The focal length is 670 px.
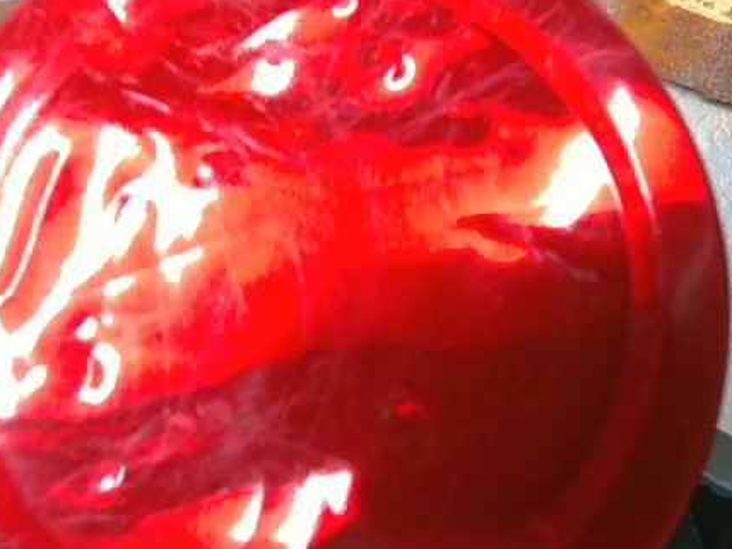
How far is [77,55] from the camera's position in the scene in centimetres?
5.2

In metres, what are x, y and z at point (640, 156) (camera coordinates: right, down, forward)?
(0.021, -0.009, 0.050)

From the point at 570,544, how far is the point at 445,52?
0.040m

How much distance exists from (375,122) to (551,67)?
0.048 feet

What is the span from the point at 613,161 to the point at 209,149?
3.1cm

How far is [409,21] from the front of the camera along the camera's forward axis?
52 mm

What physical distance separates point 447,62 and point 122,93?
25 millimetres

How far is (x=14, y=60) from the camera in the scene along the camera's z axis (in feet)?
0.171

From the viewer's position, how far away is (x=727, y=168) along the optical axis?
0.202 meters

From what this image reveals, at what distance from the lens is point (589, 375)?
51 mm

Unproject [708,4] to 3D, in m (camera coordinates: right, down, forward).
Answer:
(0.114, -0.090, 0.207)

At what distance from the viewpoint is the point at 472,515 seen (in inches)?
2.06

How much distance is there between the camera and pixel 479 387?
5.2 cm

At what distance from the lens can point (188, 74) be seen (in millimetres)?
52

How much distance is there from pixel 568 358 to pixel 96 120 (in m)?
0.040

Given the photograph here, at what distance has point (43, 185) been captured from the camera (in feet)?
0.168

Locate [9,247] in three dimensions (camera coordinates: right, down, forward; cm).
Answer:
(-2.6, -0.2, 5.1)
